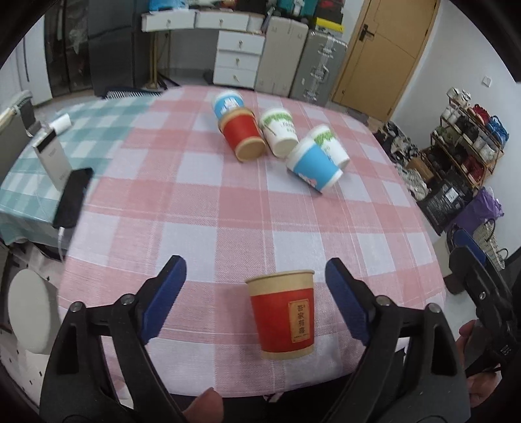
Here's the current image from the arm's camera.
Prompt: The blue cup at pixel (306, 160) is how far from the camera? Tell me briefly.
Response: Around 0.318 m.

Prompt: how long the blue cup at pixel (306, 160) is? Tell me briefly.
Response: 0.087 m end to end.

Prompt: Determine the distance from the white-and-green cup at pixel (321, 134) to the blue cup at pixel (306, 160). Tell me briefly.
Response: Estimated: 0.093 m.

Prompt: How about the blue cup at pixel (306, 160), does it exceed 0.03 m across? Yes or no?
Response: yes

